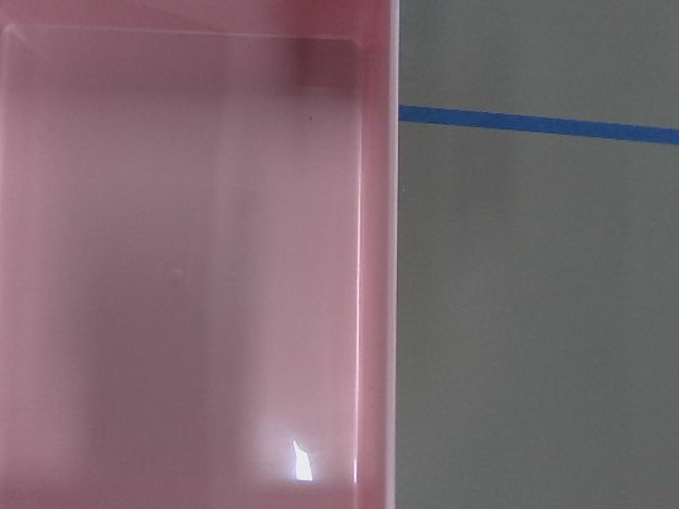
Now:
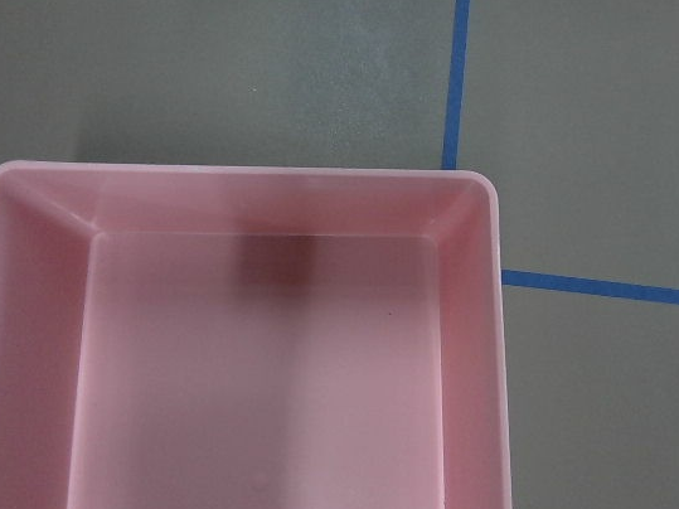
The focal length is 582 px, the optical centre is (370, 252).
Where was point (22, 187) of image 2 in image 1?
out of view
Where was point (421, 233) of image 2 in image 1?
[348, 35]
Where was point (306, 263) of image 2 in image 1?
[228, 65]
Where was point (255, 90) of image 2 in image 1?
out of view
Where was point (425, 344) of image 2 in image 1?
[350, 151]
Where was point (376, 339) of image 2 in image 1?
[299, 144]
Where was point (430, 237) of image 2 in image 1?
[358, 39]
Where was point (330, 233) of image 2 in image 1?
[253, 33]
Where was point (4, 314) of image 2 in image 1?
out of view
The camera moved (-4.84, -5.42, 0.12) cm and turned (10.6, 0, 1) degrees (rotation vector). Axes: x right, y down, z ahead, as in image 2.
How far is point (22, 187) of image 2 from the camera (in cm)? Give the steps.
In image 1: out of view, so can't triangulate
Estimated depth ~ 28.9 cm
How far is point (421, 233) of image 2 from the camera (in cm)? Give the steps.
In image 1: (348, 35)
Lens distortion: small
Without the rotation = (348, 35) rotated by (-10.6, 0, -1) degrees = (346, 151)
Parallax in y = 151 - 233 = -82 px
Pixels from centre = 151 - 252 = -101 px
Depth = (focal length * move down - pixels from centre * move ahead) / parallax = (582 * (-5.42) - (-101) * 0.12) / (-82) = (-3154.44 - (-12.12)) / (-82) = -3142.32 / (-82) = 38.3 cm
